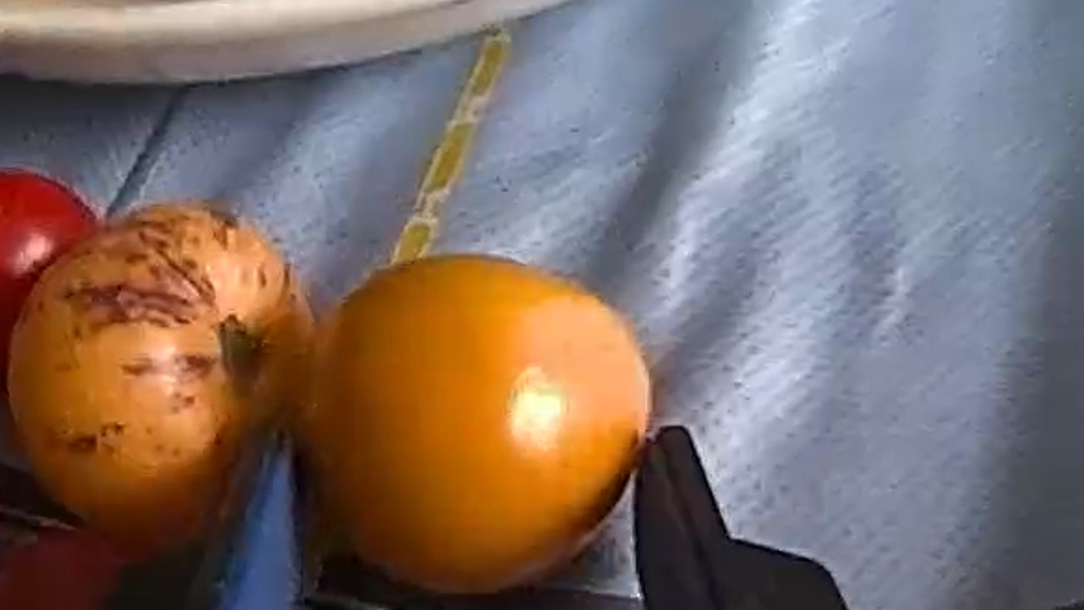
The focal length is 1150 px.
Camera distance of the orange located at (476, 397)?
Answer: 11.1 centimetres
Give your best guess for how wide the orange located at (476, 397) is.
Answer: 3.5 centimetres
